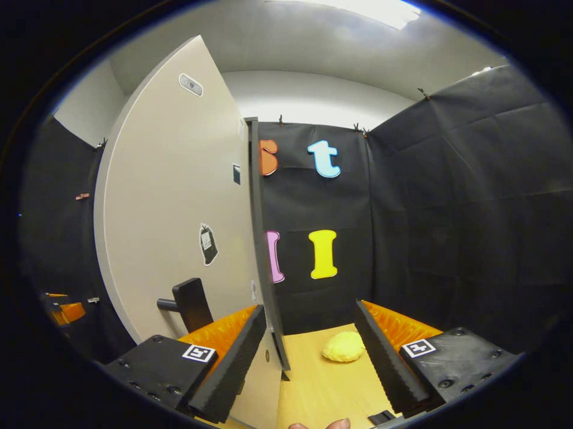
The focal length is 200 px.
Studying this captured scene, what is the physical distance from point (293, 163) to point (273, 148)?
153 mm

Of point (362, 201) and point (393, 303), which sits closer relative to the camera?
point (393, 303)

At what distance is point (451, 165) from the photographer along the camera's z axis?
1.812 ft

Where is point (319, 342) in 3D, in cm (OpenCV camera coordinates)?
(13.0, 63.6, 65.5)

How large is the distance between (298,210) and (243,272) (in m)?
0.74

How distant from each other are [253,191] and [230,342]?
0.38 meters

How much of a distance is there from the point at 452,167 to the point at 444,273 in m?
0.52

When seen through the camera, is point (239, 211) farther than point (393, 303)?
No

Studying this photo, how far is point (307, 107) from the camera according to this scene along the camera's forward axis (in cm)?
118.8

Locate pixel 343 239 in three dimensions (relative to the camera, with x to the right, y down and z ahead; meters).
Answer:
(0.326, 0.165, 1.056)

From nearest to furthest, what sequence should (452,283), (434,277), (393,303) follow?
(452,283)
(434,277)
(393,303)

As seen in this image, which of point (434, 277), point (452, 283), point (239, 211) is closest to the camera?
point (239, 211)

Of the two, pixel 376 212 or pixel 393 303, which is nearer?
pixel 393 303

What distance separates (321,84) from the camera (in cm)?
126.8

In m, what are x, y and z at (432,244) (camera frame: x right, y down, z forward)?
(0.653, 0.152, 0.671)

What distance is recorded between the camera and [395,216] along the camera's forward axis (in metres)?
0.92

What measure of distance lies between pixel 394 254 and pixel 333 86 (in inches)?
62.85

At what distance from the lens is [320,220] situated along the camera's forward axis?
1.05 m

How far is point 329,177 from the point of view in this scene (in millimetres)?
1095

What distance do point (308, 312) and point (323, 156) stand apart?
3.476 ft

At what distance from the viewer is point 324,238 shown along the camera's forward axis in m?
1.04

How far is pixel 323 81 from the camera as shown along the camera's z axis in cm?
128.2

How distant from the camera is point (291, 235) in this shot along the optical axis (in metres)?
1.01
